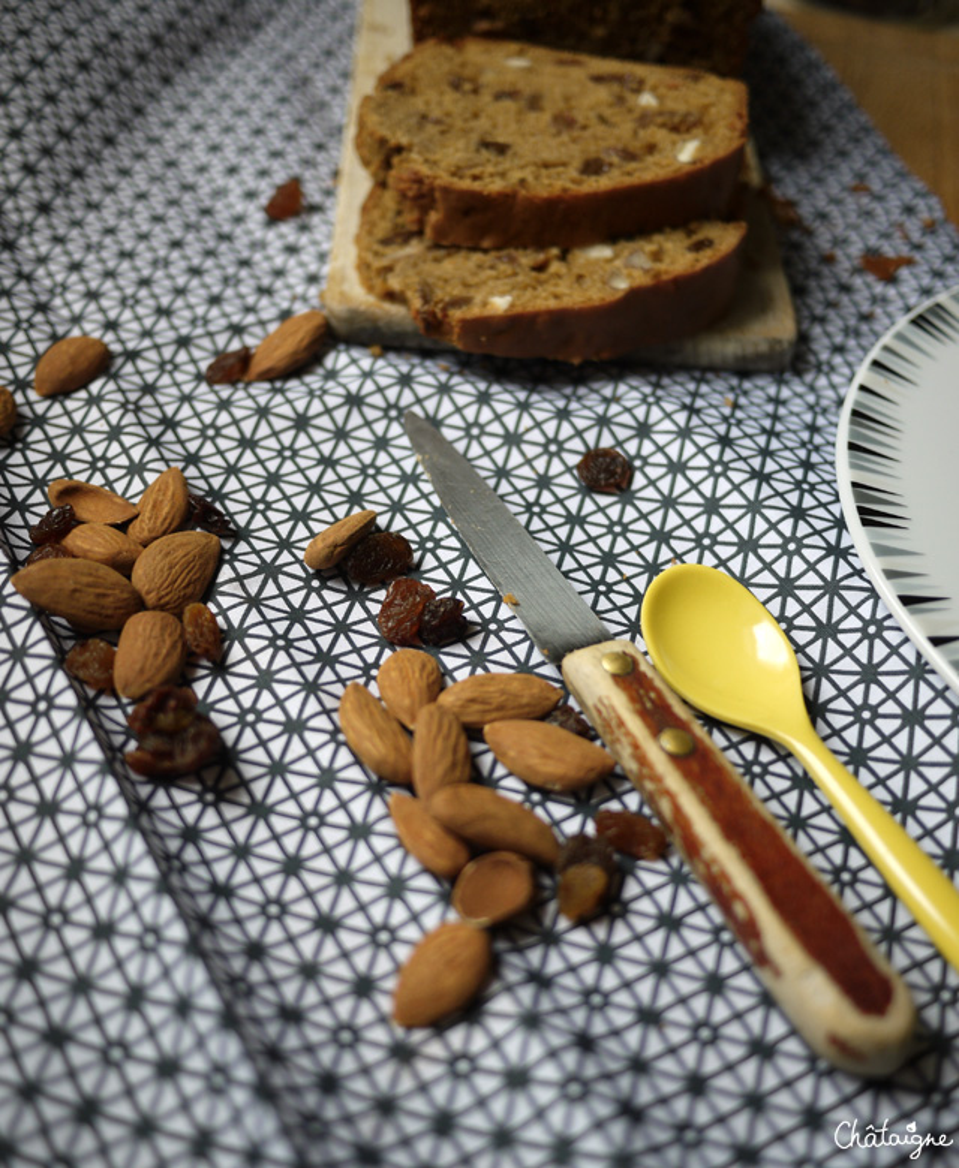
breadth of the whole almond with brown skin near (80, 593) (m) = 0.013
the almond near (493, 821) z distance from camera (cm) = 24.2
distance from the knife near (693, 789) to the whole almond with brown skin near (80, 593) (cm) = 12.8
